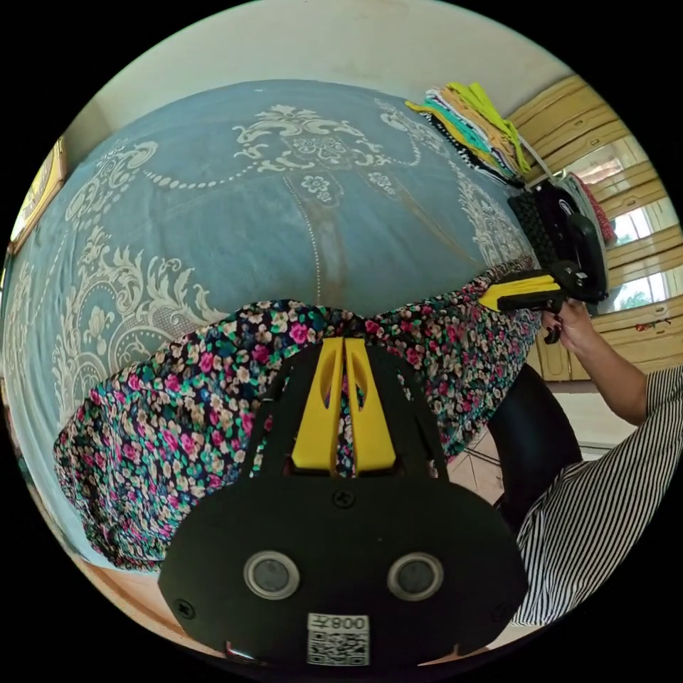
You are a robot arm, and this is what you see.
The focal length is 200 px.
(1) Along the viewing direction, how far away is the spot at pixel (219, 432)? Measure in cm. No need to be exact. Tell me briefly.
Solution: The z-distance from the camera to the spot at pixel (219, 432) is 16 cm.
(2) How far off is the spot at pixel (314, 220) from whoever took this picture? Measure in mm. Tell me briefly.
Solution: The spot at pixel (314, 220) lies at roughly 249 mm from the camera.
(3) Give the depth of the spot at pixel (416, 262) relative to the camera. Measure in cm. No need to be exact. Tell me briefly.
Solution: The estimated depth of the spot at pixel (416, 262) from the camera is 29 cm.
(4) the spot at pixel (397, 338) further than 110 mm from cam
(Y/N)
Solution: Y
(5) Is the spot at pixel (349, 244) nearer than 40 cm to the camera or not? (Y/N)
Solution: Y
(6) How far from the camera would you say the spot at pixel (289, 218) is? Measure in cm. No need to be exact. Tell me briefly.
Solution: The distance between the lens and the spot at pixel (289, 218) is 24 cm.
